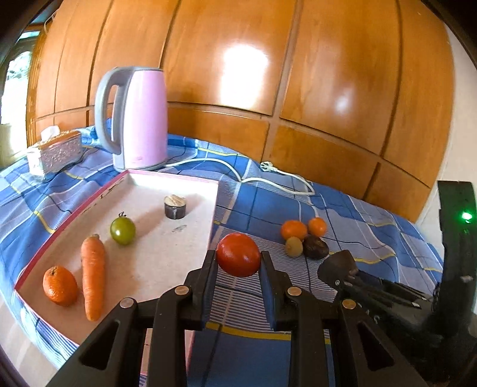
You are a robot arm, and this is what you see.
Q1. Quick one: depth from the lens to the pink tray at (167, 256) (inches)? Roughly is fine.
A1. About 8 in.

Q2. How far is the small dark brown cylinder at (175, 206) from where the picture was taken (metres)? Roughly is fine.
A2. About 0.25 m.

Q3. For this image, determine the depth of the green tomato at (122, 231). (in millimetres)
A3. About 181 mm.

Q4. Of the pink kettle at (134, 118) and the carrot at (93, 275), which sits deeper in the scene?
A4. The pink kettle.

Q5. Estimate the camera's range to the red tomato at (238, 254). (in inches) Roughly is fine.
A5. About 4 in.

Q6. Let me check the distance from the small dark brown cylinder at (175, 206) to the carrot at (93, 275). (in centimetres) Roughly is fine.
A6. About 15 cm.

